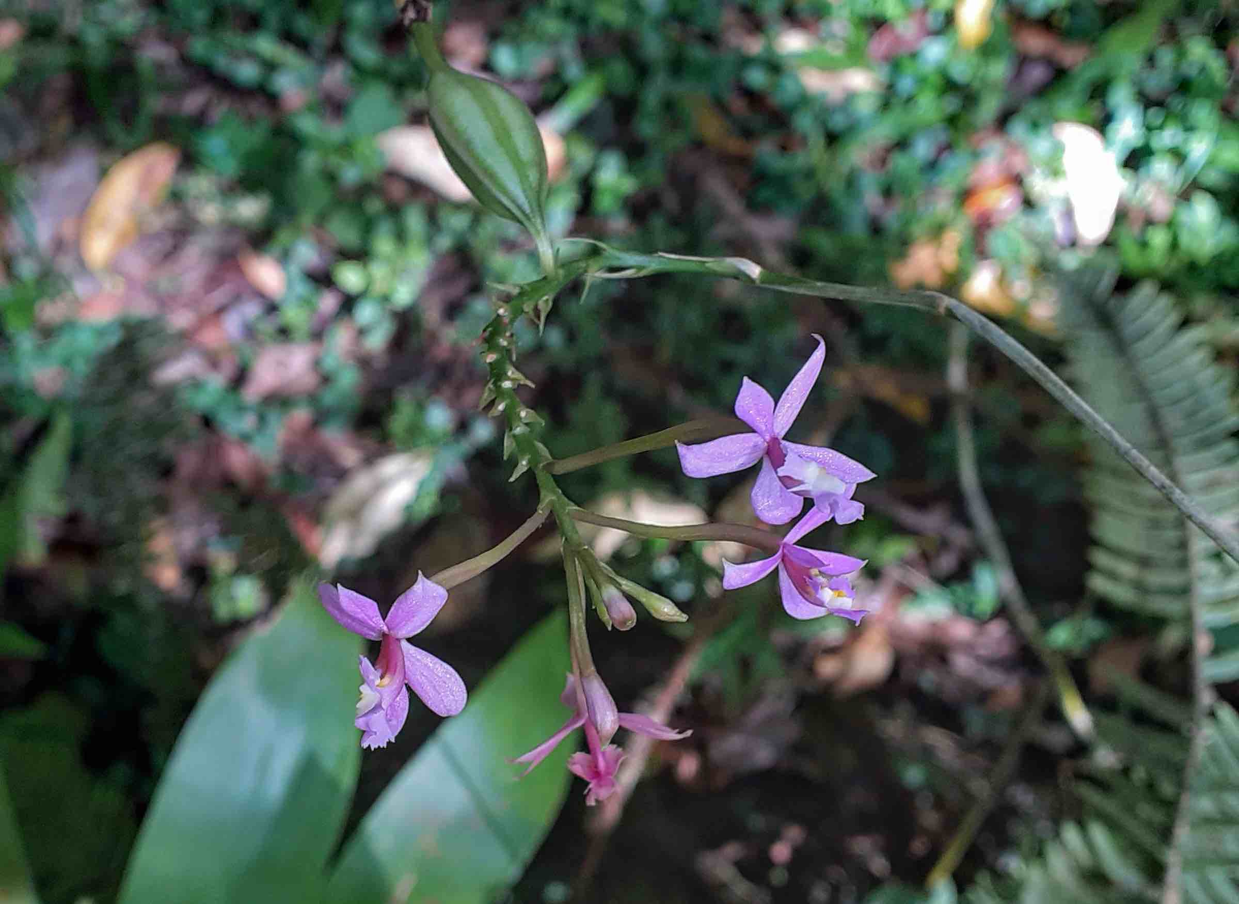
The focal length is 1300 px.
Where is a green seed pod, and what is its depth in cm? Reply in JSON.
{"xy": [488, 141], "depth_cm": 19.1}
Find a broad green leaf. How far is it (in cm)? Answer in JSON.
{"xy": [469, 791], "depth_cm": 30.2}
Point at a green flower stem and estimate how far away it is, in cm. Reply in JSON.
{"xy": [684, 532], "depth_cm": 16.4}
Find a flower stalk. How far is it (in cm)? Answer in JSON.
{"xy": [648, 442], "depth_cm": 16.6}
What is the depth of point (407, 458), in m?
0.44
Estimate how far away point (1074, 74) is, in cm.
43.7
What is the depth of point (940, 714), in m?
0.41
